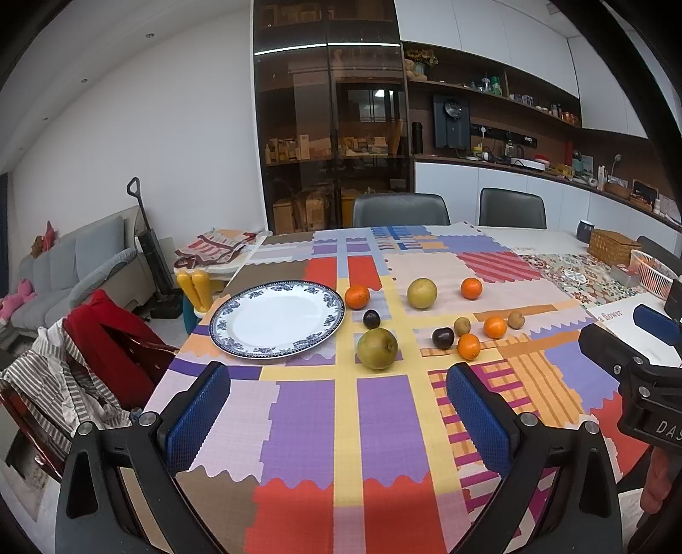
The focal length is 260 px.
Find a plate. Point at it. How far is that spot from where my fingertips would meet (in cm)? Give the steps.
Where the fingertips would meet: pixel (337, 358), depth ≈ 13.1 cm
Plate: pixel (282, 318), depth ≈ 40.4 cm
Ahead = object depth − fingertip depth = 40.4 − 13.1 = 27.3 cm
Right of the fingertips ≈ -8.6 cm
Down from the fingertips ≈ 1.0 cm
Total distance = √(ahead² + right² + down²) = √(27.3² + (-8.6)² + 1.0²) = 28.6 cm
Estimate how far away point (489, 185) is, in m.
1.24
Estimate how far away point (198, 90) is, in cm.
124.9
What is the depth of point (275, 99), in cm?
115.2
